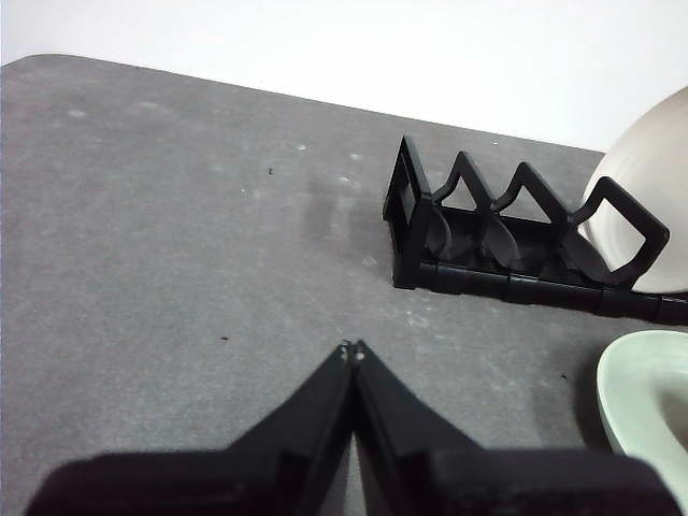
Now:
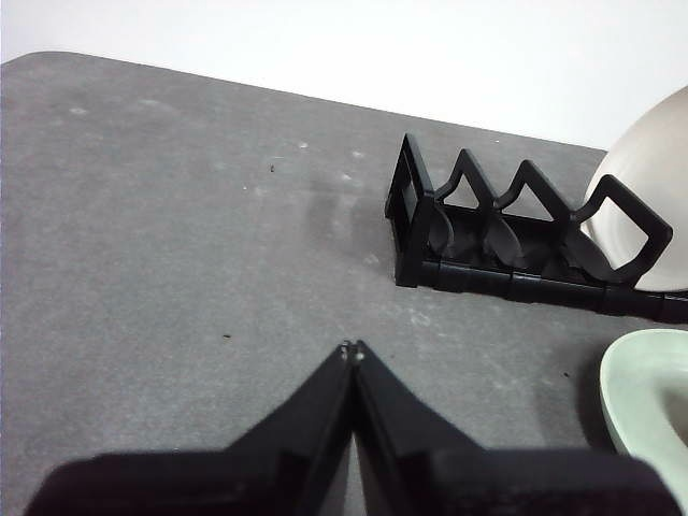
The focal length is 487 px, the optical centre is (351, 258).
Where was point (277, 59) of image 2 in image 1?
[276, 62]
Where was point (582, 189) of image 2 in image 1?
[579, 191]
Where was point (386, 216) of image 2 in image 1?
[384, 218]
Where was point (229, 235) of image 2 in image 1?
[227, 238]
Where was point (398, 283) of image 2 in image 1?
[396, 285]
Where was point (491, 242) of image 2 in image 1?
[489, 244]
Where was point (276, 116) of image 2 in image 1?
[275, 118]
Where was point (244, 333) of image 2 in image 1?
[242, 335]
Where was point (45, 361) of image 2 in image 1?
[43, 364]
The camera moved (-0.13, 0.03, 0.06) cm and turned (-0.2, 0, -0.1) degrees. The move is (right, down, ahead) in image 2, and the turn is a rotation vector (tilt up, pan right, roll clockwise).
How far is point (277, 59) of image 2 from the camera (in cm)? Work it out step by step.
Same point in image 1: (276, 62)
Lens distortion: small
Corrected for the turn = (276, 62) rotated by (0.2, 0, 0.1) degrees = (276, 60)
Disparity in x = 276 - 277 = -1 px, too small to triangulate
Depth by eye ≈ 68.7 cm
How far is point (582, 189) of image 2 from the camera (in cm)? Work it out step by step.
Same point in image 1: (579, 191)
Lens distortion: small
Corrected for the turn = (579, 191) rotated by (0.2, 0, 0.1) degrees = (579, 190)
Disparity in x = 579 - 582 = -3 px, too small to triangulate
Depth by eye ≈ 61.4 cm
